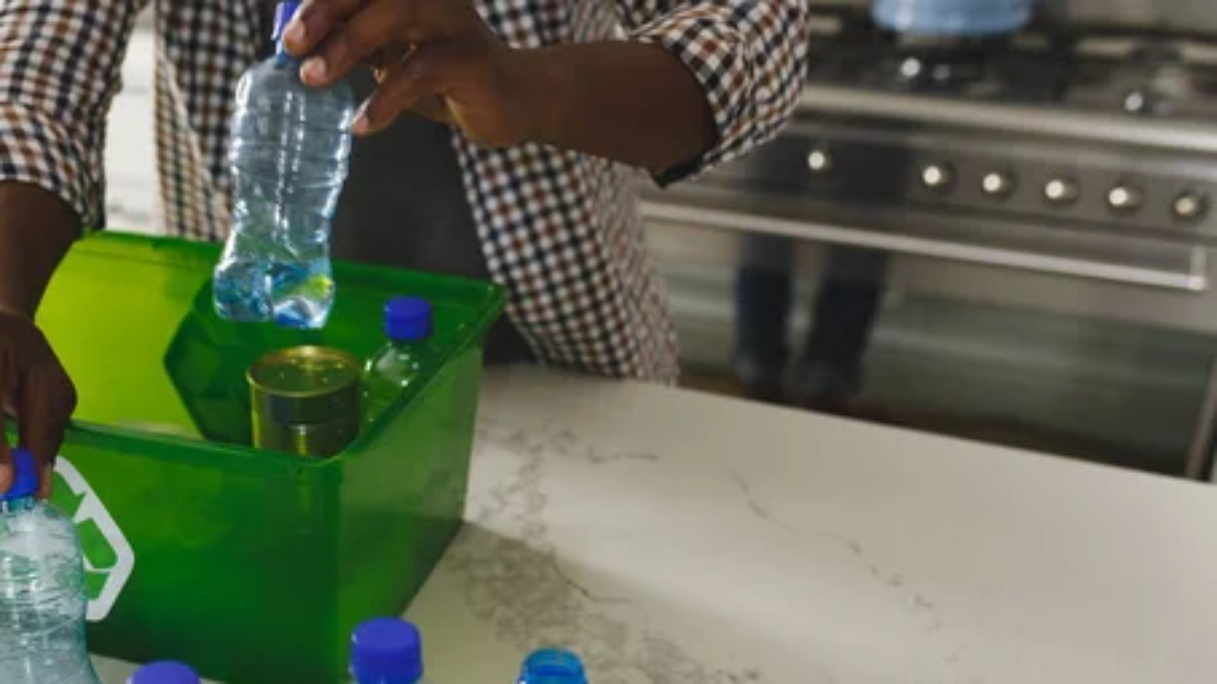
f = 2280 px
Of the tin can and the oven door handle, the camera is closer to the tin can.
The nearer to the camera, of the green bin rim and the shirt cuff located at (x=17, y=159), is the green bin rim.
